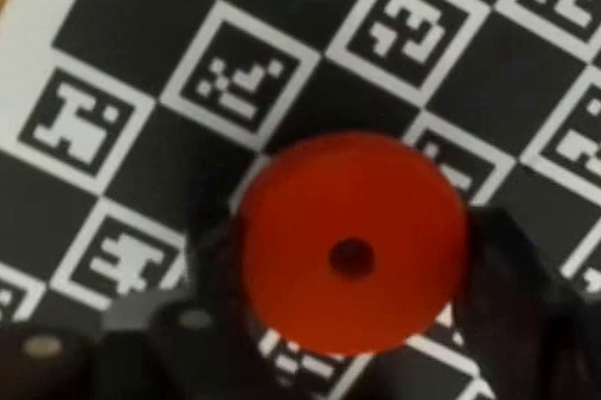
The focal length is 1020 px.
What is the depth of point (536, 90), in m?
0.170
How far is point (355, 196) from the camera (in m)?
0.154
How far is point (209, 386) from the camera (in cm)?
10.8
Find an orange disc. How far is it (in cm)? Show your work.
Location: (356, 227)
Edges: (350, 132), (356, 353)
Size in the image = sqrt((356 - 350)^2 + (353 - 132)^2) = 221 px
True size: about 3.6 cm
Depth = focal length * true size / size in the image = 1020 * 3.6 / 221 = 16.6 cm
